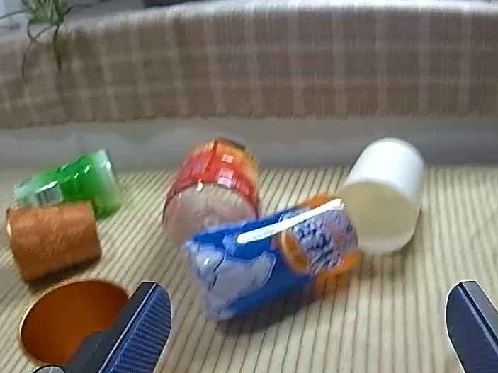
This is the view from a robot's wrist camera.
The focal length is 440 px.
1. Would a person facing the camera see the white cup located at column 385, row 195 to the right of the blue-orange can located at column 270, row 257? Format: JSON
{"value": "no"}
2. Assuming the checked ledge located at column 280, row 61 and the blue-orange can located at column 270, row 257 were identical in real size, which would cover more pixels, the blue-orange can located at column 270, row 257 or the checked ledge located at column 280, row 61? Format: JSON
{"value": "the blue-orange can"}
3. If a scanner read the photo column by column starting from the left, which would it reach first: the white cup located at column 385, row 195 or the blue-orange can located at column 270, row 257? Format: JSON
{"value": "the blue-orange can"}
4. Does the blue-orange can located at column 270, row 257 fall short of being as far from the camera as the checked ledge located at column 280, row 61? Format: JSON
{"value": "yes"}
